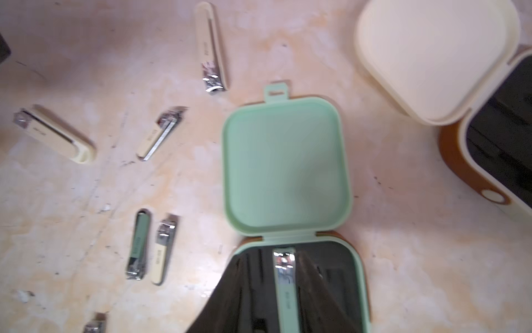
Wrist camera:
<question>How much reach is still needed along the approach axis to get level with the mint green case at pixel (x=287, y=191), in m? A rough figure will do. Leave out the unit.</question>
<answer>0.08</answer>
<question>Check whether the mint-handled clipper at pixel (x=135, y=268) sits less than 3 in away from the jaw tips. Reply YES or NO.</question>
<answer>NO</answer>
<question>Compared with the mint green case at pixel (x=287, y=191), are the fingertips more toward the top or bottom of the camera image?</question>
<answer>bottom</answer>
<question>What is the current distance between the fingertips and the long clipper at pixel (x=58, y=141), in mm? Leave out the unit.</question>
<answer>254</answer>
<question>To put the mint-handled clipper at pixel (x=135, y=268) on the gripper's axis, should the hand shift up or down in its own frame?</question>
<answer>down</answer>
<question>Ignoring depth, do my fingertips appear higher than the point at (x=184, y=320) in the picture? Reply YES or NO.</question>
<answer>YES</answer>
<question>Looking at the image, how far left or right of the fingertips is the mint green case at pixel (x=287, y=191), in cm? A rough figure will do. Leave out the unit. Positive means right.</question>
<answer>+2</answer>
